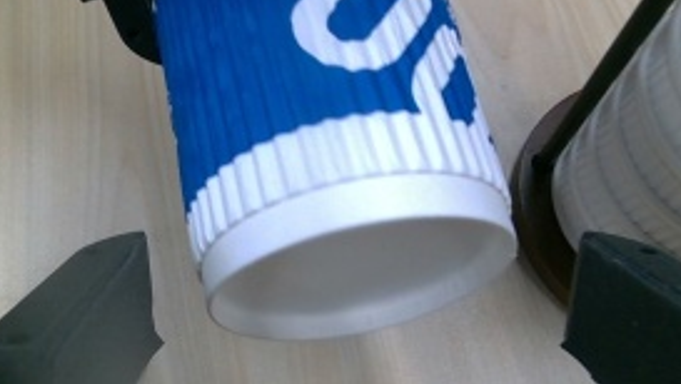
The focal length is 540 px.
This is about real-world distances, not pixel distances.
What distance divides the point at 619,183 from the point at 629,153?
0.01 meters

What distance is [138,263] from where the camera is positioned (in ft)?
0.28

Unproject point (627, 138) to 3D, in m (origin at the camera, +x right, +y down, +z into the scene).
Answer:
(0.078, -0.014, 0.153)

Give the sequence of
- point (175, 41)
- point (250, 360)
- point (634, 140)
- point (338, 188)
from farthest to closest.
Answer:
point (250, 360), point (634, 140), point (175, 41), point (338, 188)

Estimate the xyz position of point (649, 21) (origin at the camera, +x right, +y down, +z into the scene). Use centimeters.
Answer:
(7.5, -4.1, 13.8)

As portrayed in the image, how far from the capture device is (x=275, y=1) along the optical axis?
91 mm

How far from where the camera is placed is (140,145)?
0.22 metres

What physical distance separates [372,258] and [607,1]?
21.7 centimetres

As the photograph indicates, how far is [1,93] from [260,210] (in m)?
0.21

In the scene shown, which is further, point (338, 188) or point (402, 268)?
point (402, 268)

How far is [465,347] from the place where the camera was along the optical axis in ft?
0.63

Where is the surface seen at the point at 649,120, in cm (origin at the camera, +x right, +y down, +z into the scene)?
(7.8, -1.8, 14.3)

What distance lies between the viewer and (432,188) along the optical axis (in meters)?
0.08

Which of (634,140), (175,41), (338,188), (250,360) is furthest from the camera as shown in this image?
(250,360)

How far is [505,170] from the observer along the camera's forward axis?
0.721 feet

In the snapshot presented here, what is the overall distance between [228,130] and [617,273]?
0.06 m

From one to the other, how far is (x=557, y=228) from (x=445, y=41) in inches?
4.83

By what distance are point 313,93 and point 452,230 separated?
33 millimetres

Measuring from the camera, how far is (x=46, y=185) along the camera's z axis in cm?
21.4

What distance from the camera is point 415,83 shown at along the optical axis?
87 mm

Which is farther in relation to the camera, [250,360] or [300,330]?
[250,360]

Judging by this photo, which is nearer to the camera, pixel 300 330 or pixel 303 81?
pixel 303 81

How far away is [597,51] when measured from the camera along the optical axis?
0.800 ft
